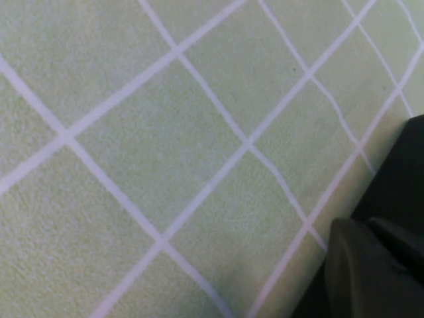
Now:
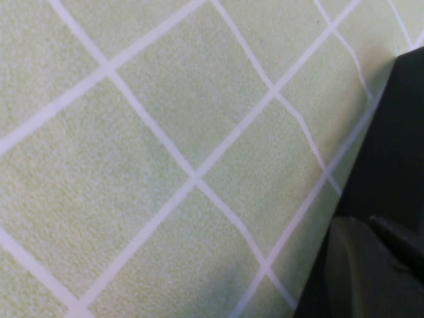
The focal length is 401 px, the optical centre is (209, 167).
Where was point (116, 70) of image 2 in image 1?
[76, 137]
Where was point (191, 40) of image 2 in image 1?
[157, 99]
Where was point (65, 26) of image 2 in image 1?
[20, 97]
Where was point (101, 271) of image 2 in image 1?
out of view
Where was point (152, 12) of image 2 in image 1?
[115, 75]
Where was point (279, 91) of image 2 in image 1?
[253, 144]
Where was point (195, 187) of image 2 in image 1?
[161, 252]
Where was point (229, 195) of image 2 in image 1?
[199, 257]
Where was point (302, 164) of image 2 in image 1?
[279, 217]
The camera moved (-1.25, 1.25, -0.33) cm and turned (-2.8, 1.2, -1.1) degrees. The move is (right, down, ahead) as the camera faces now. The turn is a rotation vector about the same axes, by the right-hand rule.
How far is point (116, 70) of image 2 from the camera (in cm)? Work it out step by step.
Match in image 1: (76, 137)
Lens distortion: small
With the camera's turn undone = (76, 137) rotated by (2.8, -1.2, 1.1) degrees = (67, 114)
Shift in x = 67 − 116 = -49 px
Pixels from centre = 67 − 209 = -142 px
Depth = (focal length × move right − pixels from centre × move ahead) / shift = (401 × (-1.25) − (-142) × (-0.33)) / (-49) = (-501.25 − 46.86) / (-49) = -548.11 / (-49) = 11.2 cm
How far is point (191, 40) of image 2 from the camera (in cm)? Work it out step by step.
Match in image 1: (157, 99)
Lens distortion: small
With the camera's turn undone = (157, 99) rotated by (2.8, -1.2, 1.1) degrees = (149, 77)
Shift in x = 149 − 191 = -42 px
Pixels from centre = 149 − 209 = -60 px
Depth = (focal length × move right − pixels from centre × move ahead) / shift = (401 × (-1.25) − (-60) × (-0.33)) / (-42) = (-501.25 − 19.8) / (-42) = -521.05 / (-42) = 12.4 cm
